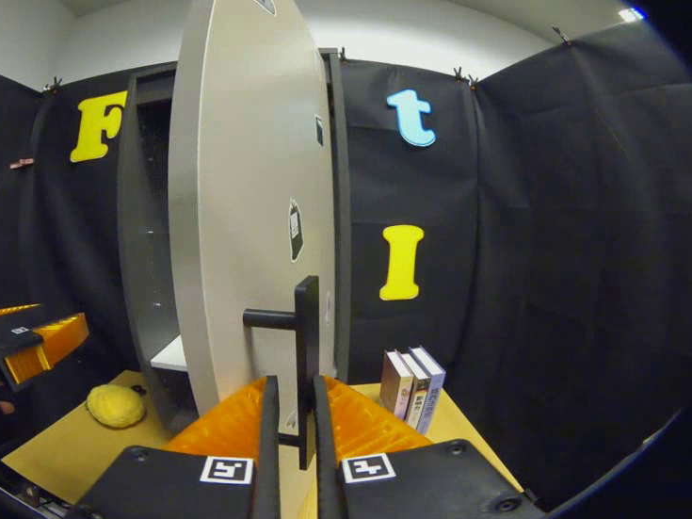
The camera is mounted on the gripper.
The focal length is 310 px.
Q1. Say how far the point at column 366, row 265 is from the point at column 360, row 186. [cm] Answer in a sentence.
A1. It's about 32.9 centimetres.

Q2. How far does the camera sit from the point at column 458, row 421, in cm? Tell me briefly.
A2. About 70.1 centimetres.

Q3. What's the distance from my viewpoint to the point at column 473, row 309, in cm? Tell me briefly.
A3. Depth: 120.6 centimetres.

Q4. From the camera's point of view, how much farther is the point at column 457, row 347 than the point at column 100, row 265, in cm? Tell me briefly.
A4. Around 54.5 centimetres, I think.

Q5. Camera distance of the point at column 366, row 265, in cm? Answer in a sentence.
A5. That's 113.1 centimetres.

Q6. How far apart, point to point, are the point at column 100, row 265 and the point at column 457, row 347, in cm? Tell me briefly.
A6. Somewhere around 145.2 centimetres.

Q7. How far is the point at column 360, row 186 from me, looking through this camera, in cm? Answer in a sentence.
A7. It's about 107.9 centimetres away.

